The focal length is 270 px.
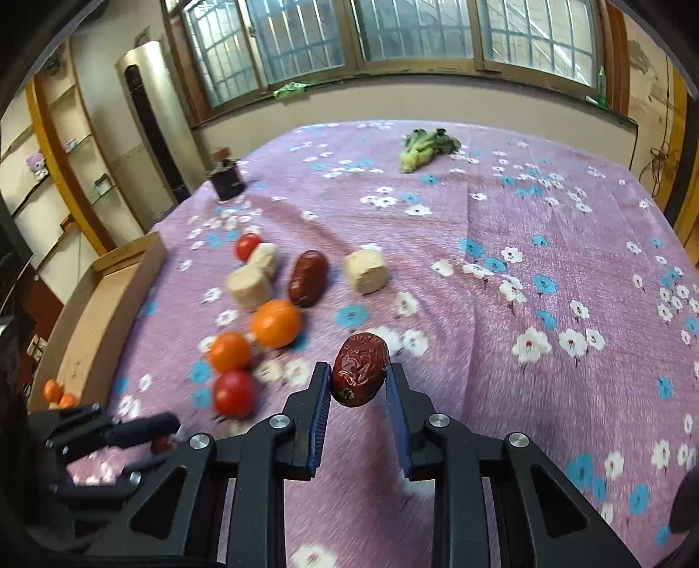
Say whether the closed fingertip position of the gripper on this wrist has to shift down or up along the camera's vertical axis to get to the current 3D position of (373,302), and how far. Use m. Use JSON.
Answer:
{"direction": "up", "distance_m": 0.035}

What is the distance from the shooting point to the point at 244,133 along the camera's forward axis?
143.5 centimetres

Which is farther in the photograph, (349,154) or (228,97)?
(228,97)

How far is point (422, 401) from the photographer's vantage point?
9.1 cm

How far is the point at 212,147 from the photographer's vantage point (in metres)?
1.61

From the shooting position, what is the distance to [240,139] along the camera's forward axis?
4.860ft

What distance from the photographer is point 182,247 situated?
0.33 m

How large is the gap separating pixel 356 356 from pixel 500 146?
484mm

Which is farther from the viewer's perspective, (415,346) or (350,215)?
(350,215)

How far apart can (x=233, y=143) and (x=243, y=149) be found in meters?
0.10

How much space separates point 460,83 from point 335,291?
46.86 inches

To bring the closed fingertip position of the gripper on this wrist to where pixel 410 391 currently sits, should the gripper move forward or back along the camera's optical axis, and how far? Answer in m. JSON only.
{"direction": "back", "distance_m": 0.032}

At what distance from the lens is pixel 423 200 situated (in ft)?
0.93

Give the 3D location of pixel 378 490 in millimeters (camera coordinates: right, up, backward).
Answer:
(12, -100, -117)

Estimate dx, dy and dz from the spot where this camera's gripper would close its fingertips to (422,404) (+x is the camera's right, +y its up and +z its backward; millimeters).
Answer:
(23, -1, 40)

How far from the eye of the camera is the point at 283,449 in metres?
0.07

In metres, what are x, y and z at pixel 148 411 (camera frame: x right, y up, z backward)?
(-0.177, -0.095, -0.165)

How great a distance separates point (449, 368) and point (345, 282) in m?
0.11

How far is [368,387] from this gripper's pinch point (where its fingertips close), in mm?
16

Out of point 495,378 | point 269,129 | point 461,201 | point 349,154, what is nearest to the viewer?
point 495,378

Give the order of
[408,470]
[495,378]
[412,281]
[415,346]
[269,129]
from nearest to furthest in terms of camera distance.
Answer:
[408,470] < [495,378] < [415,346] < [412,281] < [269,129]

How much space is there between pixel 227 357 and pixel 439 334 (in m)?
0.14

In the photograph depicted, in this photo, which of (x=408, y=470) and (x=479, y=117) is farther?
(x=479, y=117)

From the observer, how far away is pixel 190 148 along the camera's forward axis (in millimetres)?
1447

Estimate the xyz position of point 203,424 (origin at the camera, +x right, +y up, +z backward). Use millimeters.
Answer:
(-109, -88, -156)

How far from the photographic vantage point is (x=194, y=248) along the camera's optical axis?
1.040 ft

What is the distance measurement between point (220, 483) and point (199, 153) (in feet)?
7.61
